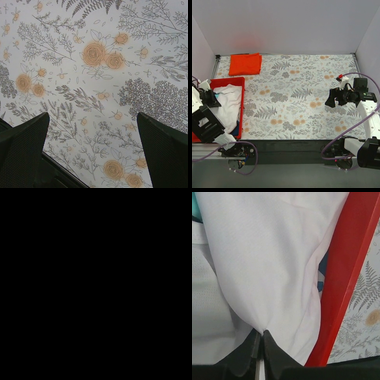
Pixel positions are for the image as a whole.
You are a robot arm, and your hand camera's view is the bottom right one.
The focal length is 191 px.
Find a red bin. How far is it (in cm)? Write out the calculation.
Location: (351, 274)
Endpoints: (326, 271), (355, 282)
Size in the image = √((355 − 326)² + (282 − 271)²) = 31 px
Physical size ≈ 3.5 cm
Depth = focal length × physical size ÷ size in the image = 191 × 3.5 ÷ 31 = 21.6 cm
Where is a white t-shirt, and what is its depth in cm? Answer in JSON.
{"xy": [271, 260], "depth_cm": 14.7}
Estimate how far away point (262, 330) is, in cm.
13.9
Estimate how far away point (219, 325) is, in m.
0.14
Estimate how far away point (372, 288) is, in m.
0.35
